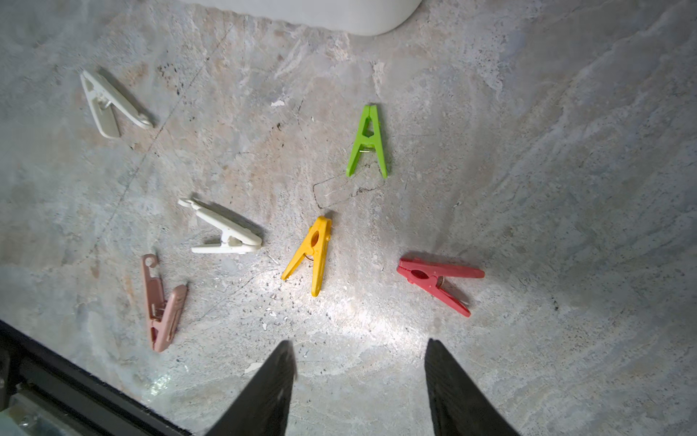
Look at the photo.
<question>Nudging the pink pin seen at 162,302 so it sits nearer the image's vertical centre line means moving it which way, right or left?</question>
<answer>right</answer>
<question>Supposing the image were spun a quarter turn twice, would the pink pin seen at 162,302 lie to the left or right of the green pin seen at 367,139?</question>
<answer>right</answer>
